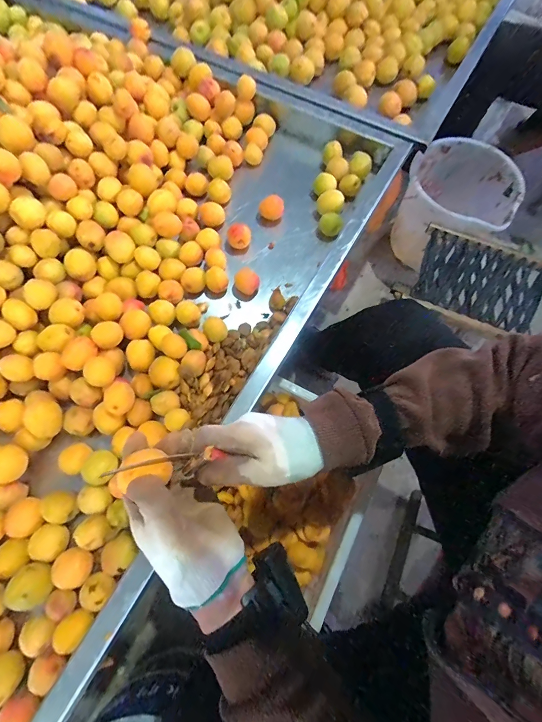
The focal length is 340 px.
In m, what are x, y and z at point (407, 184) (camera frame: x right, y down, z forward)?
(0.365, -0.473, 0.899)

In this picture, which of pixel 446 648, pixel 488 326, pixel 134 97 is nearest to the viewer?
pixel 446 648

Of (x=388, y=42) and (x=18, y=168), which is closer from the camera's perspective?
(x=18, y=168)

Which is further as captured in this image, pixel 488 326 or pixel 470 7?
pixel 470 7

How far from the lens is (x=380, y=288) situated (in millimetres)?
983

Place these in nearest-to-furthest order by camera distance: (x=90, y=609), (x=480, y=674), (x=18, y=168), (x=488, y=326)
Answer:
(x=480, y=674) < (x=90, y=609) < (x=18, y=168) < (x=488, y=326)

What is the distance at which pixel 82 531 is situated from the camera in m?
0.38

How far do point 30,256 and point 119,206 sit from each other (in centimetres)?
15.0

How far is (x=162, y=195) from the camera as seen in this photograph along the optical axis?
538 millimetres

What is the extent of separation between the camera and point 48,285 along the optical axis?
1.502 feet

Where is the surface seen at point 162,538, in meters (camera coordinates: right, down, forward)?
(-0.085, 0.140, 0.265)

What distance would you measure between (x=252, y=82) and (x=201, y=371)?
20.97 inches

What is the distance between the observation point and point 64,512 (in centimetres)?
40.3

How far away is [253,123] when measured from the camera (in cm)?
62.3

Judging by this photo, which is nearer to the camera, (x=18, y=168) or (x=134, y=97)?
(x=18, y=168)

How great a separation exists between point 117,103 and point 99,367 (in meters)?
0.42

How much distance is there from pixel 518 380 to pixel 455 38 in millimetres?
840

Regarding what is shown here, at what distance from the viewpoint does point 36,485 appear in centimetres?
43.1

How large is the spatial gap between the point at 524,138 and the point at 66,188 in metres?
1.46

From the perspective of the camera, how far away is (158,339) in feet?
1.50

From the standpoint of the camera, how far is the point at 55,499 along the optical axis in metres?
0.41

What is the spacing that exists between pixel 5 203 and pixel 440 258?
764 mm

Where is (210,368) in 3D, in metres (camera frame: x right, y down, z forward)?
(-0.085, 0.011, 0.470)
